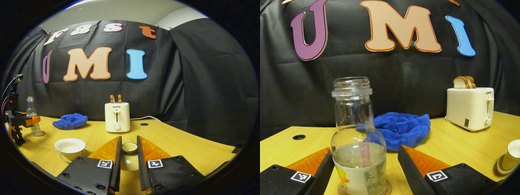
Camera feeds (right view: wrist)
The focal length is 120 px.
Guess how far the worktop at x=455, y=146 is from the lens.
25.8 cm.
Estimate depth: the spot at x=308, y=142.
29.6 cm.
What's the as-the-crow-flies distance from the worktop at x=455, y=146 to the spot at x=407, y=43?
44.3 cm.
